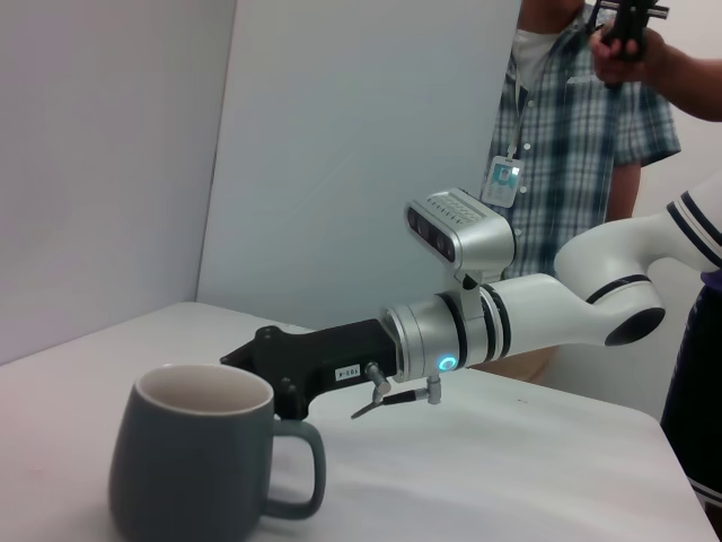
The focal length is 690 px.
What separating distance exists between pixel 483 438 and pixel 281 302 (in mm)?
404

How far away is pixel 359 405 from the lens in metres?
0.65

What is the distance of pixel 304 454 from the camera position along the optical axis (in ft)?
1.73

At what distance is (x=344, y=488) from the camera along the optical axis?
486 millimetres

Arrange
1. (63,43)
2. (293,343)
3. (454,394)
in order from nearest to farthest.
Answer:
1. (293,343)
2. (63,43)
3. (454,394)

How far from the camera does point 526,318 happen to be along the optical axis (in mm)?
516

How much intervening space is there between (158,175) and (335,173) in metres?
0.25

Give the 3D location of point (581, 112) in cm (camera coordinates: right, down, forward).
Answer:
(46.9, -33.2, 142.7)

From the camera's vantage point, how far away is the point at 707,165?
176.0 centimetres

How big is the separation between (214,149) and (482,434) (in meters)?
0.49

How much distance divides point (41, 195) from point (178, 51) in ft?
0.80

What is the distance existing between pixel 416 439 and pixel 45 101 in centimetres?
41.9

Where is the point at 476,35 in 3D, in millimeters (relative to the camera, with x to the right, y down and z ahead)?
(161, -311, 904)

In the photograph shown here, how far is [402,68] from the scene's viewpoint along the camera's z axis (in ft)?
2.95

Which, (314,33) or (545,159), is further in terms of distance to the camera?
(545,159)

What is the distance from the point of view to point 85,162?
0.64m

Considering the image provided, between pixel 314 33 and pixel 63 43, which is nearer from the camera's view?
pixel 63 43

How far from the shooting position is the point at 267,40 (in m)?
0.87

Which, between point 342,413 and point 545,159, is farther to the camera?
point 545,159

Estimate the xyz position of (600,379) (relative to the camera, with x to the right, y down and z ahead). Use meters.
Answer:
(0.649, 0.280, 1.818)

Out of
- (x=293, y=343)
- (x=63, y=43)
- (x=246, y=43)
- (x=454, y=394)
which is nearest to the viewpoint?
(x=293, y=343)

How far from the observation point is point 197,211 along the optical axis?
87.2cm

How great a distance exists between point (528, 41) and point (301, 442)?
1.19 metres
